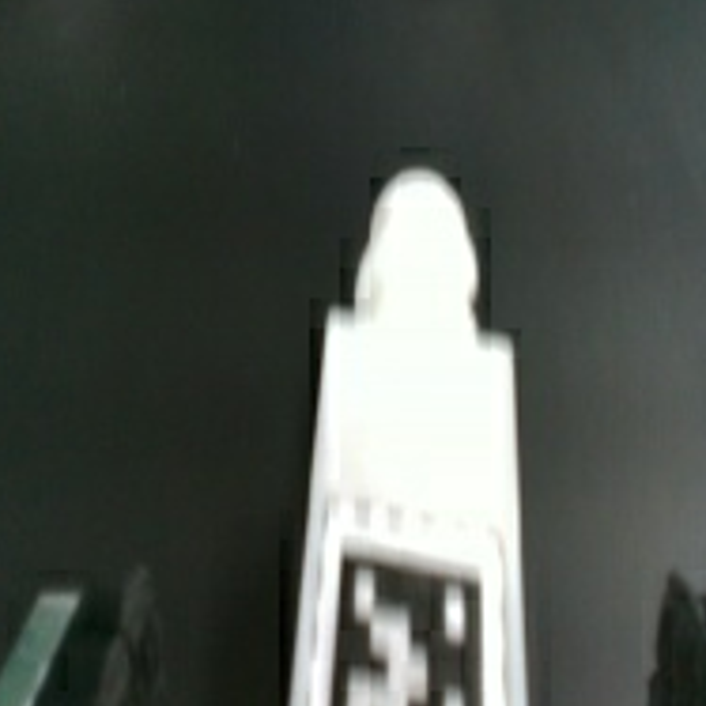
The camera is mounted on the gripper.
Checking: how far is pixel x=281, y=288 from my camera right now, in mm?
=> That's 137 mm.
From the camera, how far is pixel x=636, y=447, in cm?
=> I'd say 12.2 cm.
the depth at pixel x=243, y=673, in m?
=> Looks like 0.107 m.
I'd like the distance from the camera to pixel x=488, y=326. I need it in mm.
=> About 133 mm from the camera.
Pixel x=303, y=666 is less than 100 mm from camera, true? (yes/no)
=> yes
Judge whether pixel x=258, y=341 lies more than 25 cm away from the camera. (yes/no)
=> no
